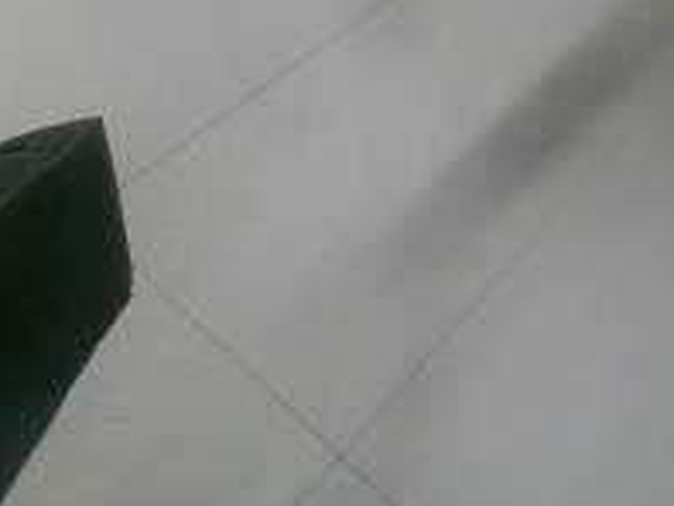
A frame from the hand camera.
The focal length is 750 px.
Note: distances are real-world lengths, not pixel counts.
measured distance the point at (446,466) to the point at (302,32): 14.3 cm
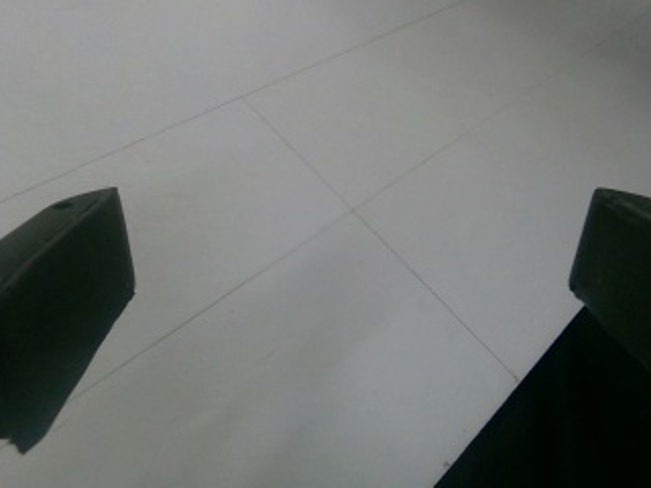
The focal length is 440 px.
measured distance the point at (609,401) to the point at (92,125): 27.5 cm
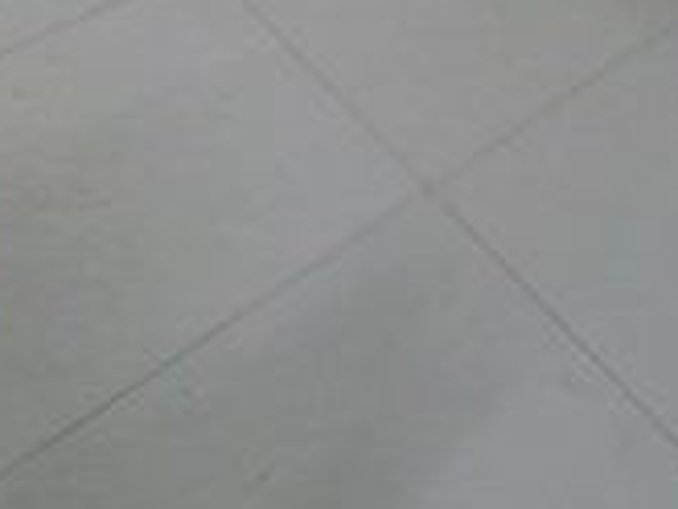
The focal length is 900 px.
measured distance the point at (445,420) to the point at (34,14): 14.7 cm
